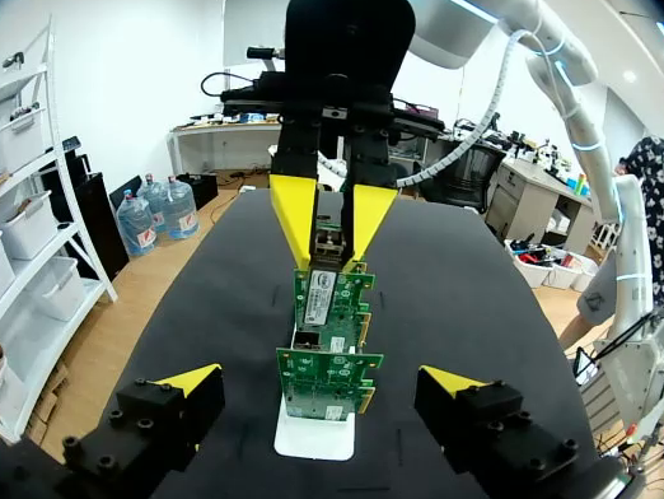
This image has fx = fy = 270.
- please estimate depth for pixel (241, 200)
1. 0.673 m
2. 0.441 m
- 1.
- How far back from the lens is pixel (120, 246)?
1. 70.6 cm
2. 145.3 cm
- 2.
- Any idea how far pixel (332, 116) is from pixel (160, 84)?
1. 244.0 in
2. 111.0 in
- 2.
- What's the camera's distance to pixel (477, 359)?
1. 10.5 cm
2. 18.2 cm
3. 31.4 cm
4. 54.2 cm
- 3.
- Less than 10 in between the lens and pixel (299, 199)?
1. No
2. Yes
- 2.
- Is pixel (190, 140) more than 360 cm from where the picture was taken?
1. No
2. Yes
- 1.
